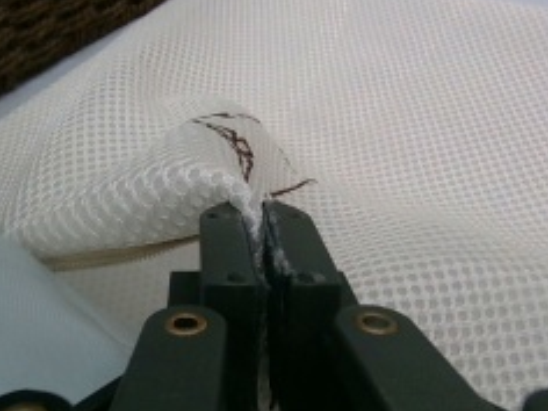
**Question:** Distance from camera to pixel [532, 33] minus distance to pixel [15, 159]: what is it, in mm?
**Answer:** roughly 53 mm

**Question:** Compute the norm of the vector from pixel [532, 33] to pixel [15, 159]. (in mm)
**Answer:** roughly 260 mm

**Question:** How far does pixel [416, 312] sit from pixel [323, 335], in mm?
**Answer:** roughly 68 mm

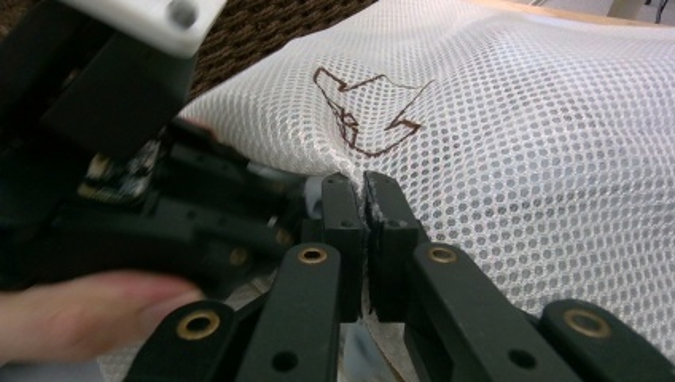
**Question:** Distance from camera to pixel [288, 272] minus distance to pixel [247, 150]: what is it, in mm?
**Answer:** roughly -72 mm

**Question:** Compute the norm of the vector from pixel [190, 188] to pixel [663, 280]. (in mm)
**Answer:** roughly 159 mm

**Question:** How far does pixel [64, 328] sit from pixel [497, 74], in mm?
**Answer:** roughly 169 mm

